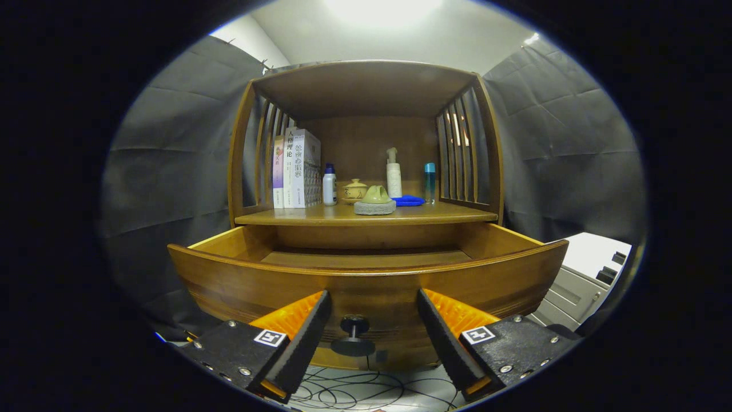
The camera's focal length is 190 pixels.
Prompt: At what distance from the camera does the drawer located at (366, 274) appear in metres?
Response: About 0.142 meters.

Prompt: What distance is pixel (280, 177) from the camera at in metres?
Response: Maybe 0.472 meters.

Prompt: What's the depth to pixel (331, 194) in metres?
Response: Around 0.532 meters.

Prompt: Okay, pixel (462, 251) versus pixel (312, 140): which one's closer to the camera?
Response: I'd say pixel (462, 251).

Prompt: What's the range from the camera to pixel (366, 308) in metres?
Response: That's 0.144 meters.

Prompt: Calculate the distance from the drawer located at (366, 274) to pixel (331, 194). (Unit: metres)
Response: It comes to 0.422 meters.

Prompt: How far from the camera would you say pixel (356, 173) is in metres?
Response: It's 0.641 meters away.

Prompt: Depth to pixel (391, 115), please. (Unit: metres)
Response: It's 0.599 meters away.

